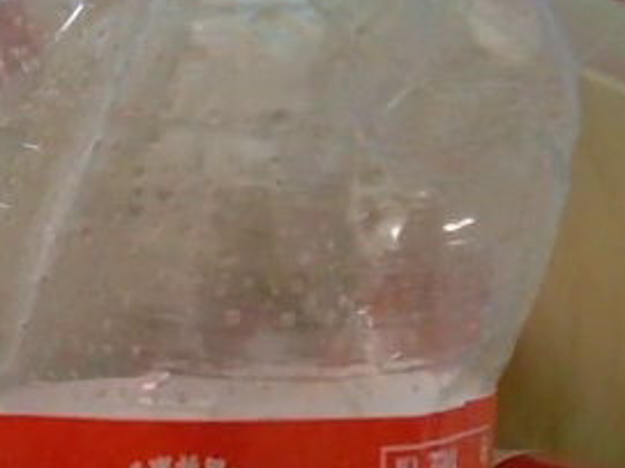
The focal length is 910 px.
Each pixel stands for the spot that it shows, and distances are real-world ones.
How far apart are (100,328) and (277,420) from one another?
1.6 cm

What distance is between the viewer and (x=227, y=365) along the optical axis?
0.225ft

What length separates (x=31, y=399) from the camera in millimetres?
64

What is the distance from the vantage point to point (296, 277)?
0.242 ft

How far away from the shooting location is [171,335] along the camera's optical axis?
2.74 inches

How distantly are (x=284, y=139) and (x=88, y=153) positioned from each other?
0.055ft

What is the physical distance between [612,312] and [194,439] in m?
0.24

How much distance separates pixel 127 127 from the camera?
77mm

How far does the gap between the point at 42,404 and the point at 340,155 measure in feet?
0.11

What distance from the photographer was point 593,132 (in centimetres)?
25.9

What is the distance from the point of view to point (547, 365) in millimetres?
321

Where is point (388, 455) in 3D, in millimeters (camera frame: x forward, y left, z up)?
(67, -6, -16)

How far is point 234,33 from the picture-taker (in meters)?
0.08

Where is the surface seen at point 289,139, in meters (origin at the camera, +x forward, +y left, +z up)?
(0.079, 0.002, 0.008)

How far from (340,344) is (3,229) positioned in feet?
0.10

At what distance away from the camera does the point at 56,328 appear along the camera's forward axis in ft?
0.23

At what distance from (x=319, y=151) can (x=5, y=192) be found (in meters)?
0.03

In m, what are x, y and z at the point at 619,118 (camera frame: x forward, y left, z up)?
(0.251, -0.076, 0.028)
